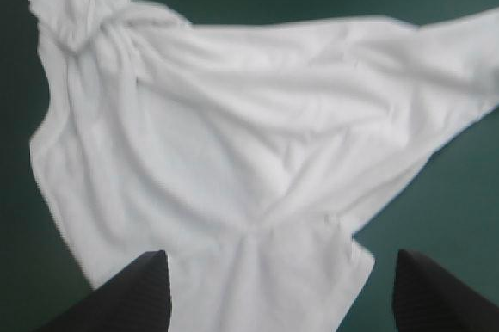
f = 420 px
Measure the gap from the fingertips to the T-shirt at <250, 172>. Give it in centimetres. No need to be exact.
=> 30 cm
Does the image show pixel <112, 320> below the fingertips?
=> yes
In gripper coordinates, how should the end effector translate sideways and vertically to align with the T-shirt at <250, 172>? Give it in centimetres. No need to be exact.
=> left by 3 cm / down by 8 cm
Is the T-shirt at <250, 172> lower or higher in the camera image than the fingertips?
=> higher
